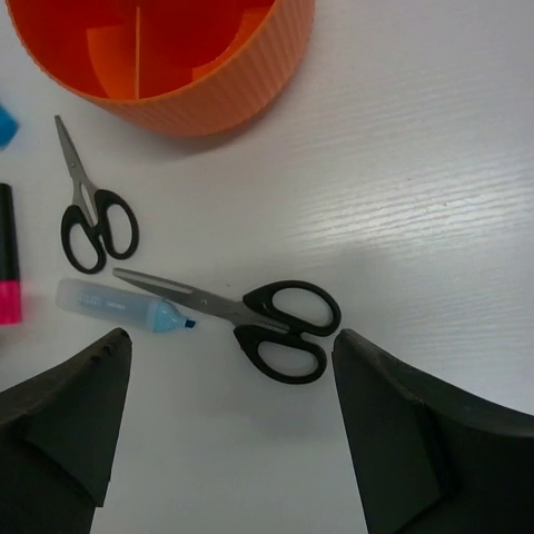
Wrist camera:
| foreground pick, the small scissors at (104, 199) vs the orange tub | the orange tub |
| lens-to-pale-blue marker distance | 297 millimeters |
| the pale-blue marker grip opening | 21 millimeters |
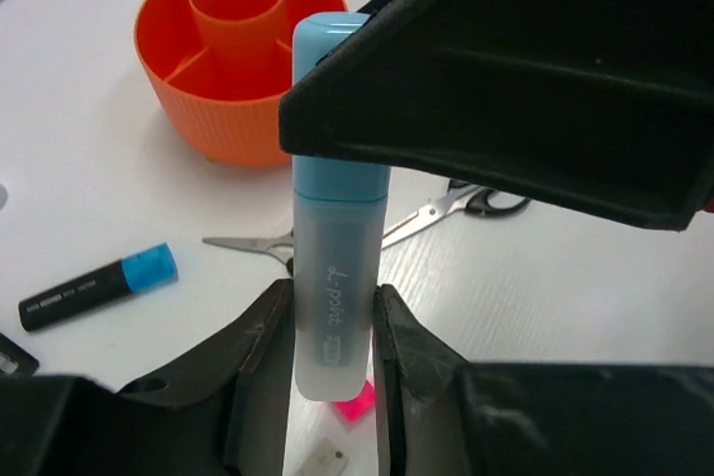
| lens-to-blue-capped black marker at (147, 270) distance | 341 millimeters |
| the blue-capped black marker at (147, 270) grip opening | 23 millimeters |
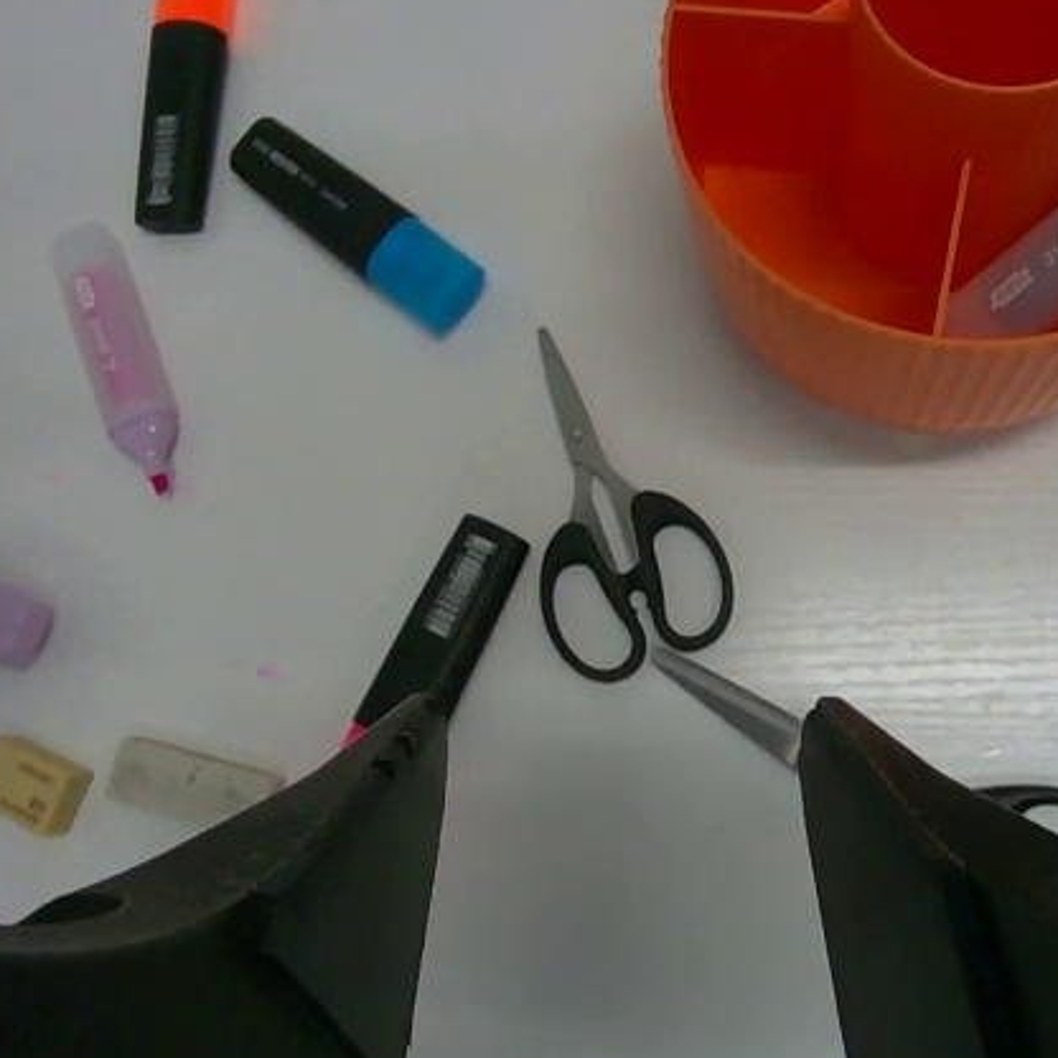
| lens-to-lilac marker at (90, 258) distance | 351 millimeters |
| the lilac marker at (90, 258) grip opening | 23 millimeters |
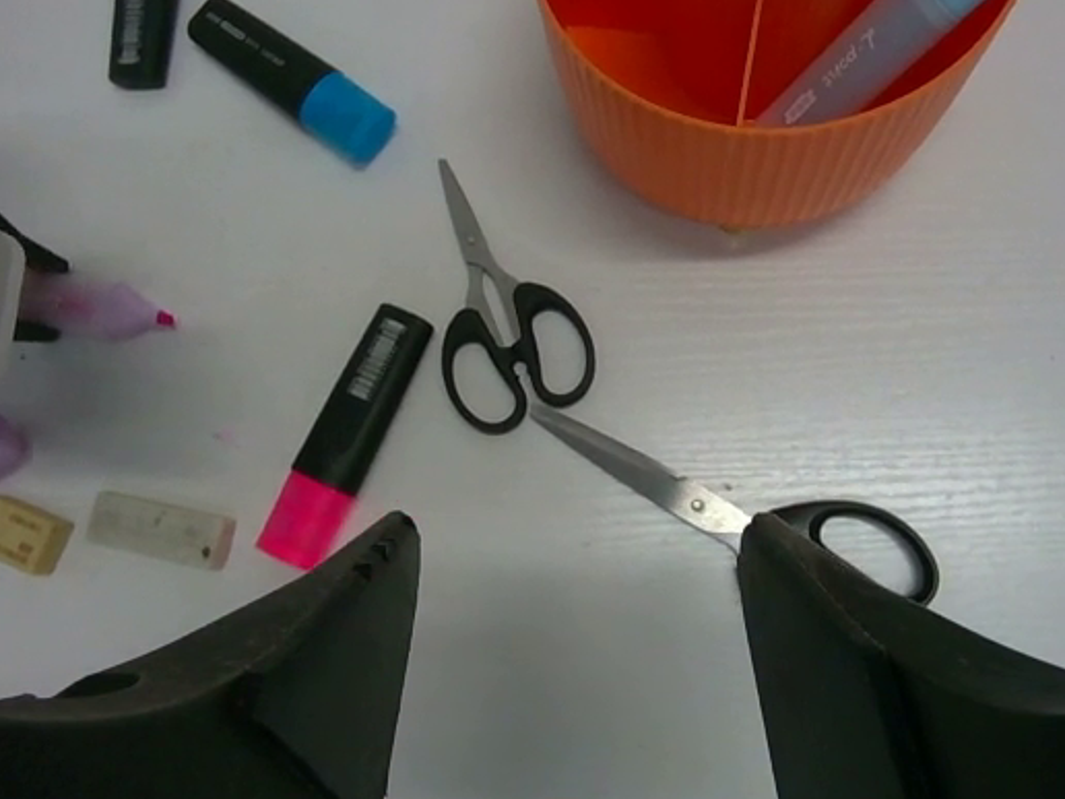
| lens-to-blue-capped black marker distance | 336 millimeters |
